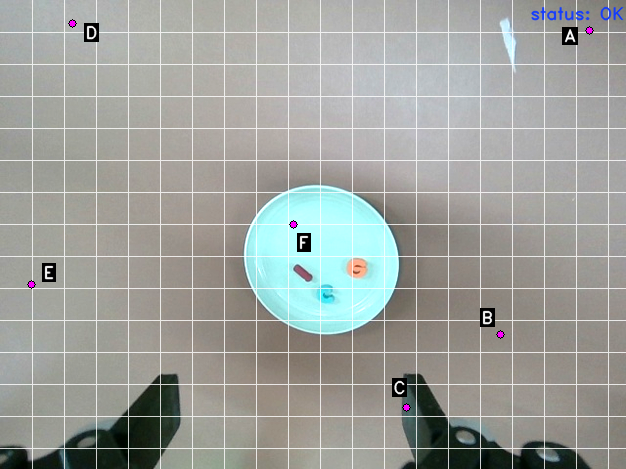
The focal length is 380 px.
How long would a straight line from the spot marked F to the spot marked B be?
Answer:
Approx. 301 mm.
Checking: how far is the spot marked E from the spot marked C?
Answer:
Approx. 678 mm.
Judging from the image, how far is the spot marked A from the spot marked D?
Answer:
Approx. 602 mm.
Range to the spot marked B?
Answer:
Approx. 484 mm.
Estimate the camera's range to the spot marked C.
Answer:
Approx. 145 mm.
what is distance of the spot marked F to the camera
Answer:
Approx. 493 mm.
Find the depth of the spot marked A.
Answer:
Approx. 384 mm.
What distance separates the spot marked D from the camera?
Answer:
Approx. 483 mm.
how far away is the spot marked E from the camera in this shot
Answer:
Approx. 608 mm.
